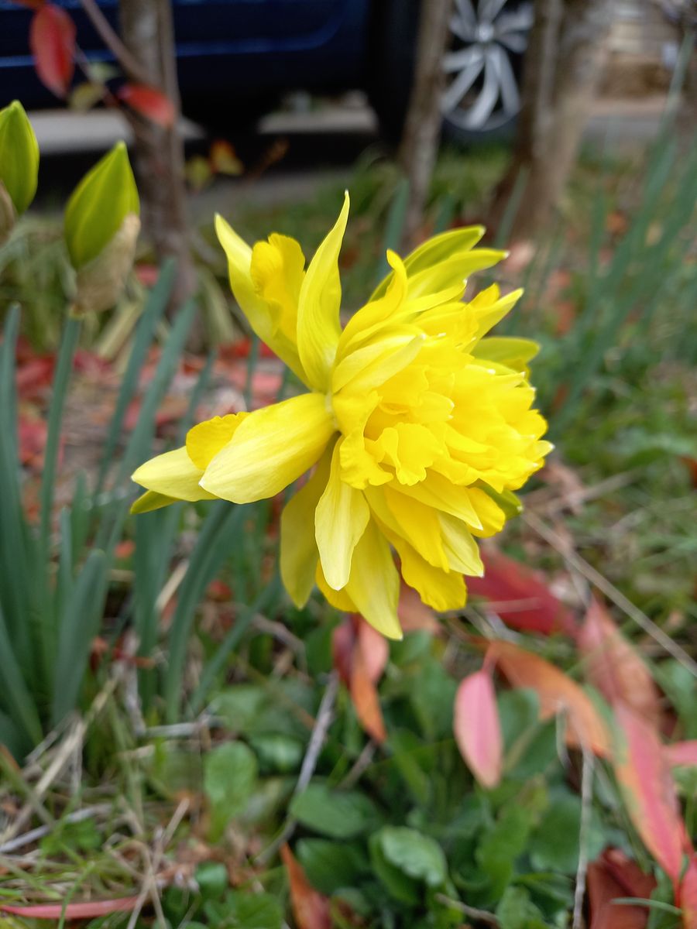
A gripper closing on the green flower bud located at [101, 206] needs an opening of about 0.012 m.
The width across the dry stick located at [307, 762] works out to 0.003 m.
